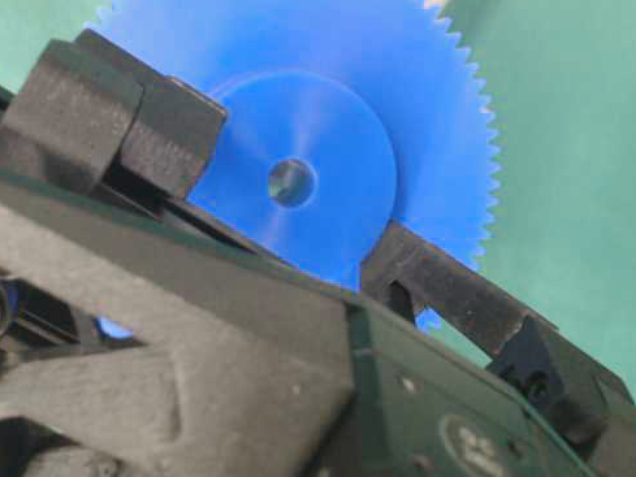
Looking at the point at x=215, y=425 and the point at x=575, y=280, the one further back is the point at x=575, y=280.
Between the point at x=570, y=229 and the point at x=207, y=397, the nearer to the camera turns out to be the point at x=207, y=397.
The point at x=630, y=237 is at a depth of 29.2 centimetres.
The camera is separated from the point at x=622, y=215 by 29.1 centimetres.
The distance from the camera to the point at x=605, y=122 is 28.5 centimetres.
